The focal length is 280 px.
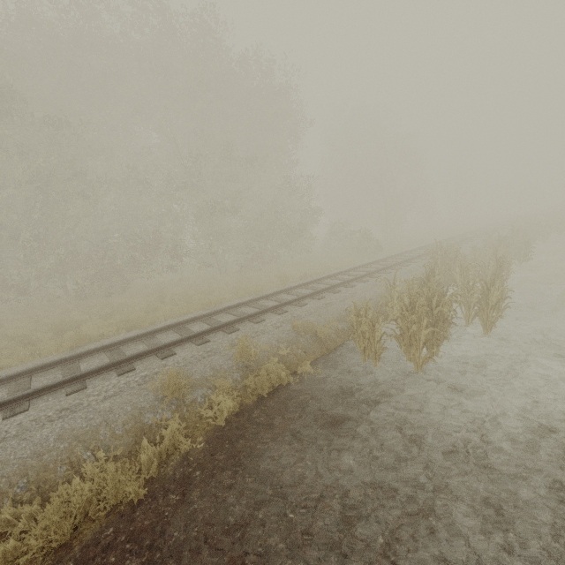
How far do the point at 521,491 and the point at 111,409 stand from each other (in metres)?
6.92

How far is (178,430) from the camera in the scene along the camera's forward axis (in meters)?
5.21

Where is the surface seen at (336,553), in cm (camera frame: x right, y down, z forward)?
(64, 321, 335)

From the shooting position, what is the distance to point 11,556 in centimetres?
361

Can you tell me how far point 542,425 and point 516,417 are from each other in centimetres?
36

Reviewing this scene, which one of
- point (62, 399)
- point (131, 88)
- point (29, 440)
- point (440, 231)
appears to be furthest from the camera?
point (440, 231)

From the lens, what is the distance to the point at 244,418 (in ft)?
19.0

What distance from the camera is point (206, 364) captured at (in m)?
7.09

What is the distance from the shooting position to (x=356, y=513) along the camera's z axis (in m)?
3.77

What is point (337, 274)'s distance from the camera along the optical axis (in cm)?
1459

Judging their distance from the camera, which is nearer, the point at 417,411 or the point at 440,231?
the point at 417,411

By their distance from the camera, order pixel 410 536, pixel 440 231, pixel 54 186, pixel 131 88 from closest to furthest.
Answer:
pixel 410 536, pixel 54 186, pixel 131 88, pixel 440 231

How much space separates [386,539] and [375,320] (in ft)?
14.3

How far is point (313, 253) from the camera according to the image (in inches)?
1109

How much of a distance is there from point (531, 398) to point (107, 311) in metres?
16.1

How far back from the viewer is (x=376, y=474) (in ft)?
14.1

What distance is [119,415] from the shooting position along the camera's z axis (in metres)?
5.50

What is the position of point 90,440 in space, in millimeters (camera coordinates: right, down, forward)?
(-3409, 2798, 5016)

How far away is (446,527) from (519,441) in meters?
2.20

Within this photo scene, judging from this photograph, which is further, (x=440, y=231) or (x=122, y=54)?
(x=440, y=231)

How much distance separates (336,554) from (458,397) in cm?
396

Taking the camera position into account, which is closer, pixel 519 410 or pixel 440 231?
pixel 519 410
